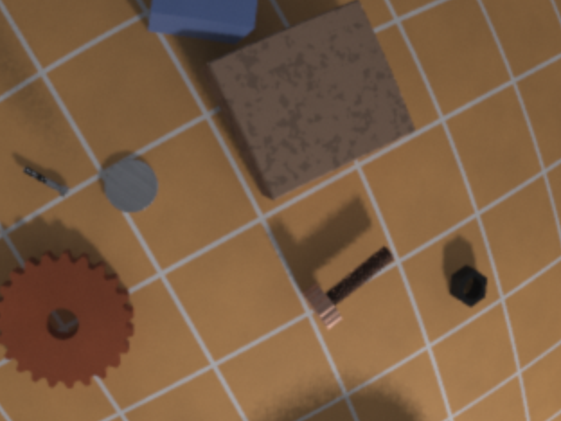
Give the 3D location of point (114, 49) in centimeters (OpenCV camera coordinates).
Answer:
(-6.1, -6.4, 20.0)

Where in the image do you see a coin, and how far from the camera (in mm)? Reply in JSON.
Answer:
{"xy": [130, 186], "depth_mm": 207}

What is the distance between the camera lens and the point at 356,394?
24.9 cm

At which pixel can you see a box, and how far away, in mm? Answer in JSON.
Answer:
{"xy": [310, 99], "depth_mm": 201}

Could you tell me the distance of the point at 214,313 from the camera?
0.225 meters

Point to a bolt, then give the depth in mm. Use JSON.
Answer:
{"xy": [47, 182], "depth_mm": 196}

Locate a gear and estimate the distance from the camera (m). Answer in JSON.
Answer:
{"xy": [76, 295], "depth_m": 0.200}

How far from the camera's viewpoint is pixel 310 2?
21.7 centimetres

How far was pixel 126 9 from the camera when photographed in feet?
0.653

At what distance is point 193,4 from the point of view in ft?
0.566

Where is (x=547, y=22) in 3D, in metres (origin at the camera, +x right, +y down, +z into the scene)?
(0.139, -0.097, 0.249)

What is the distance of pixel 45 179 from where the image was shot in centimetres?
19.7

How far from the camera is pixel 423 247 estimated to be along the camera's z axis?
24.6cm

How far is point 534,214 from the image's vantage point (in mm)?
261
